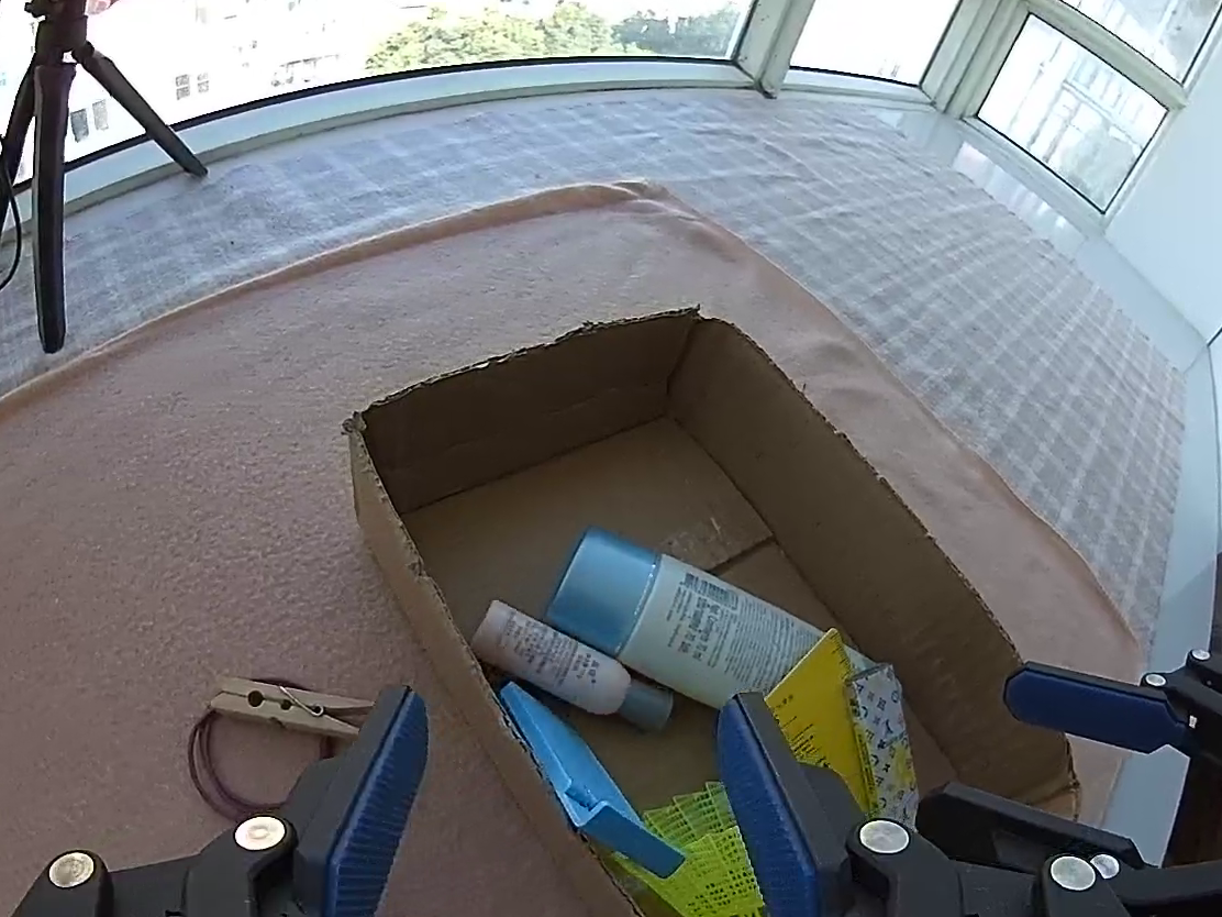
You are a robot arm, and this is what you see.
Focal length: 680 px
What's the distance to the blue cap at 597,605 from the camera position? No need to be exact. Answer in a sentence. That's 9 inches.
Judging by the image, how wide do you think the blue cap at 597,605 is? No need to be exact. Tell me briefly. Best guess: 1 inch.
